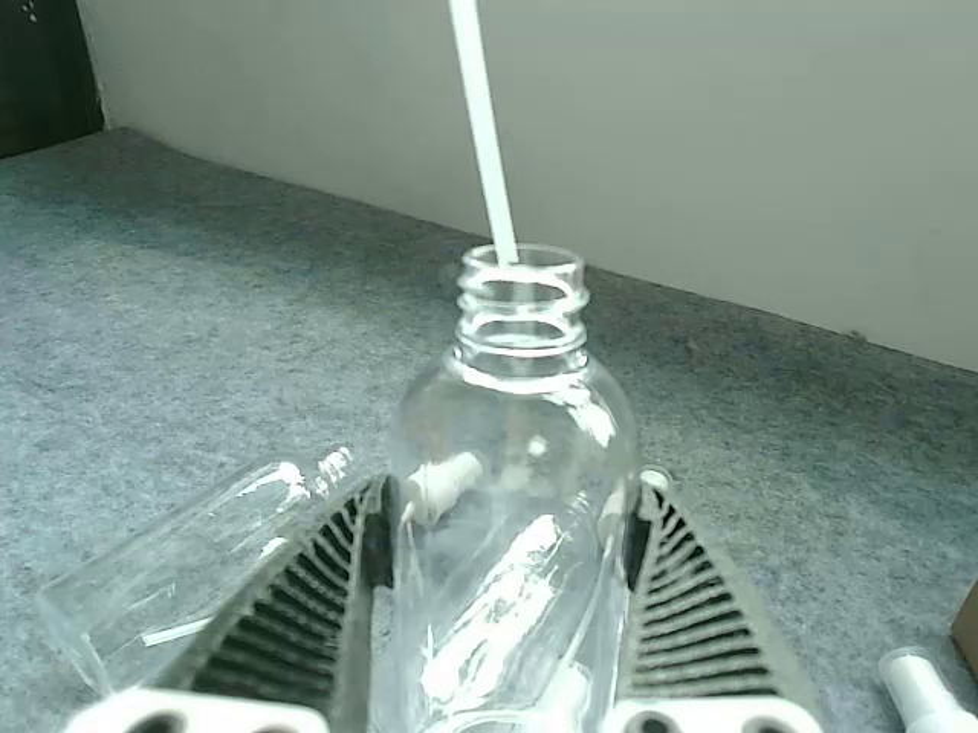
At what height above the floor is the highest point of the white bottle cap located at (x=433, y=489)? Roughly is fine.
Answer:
14cm
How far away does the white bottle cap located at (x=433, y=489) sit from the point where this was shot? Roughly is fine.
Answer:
12cm
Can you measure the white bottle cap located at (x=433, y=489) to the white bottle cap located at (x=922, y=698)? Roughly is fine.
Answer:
19cm
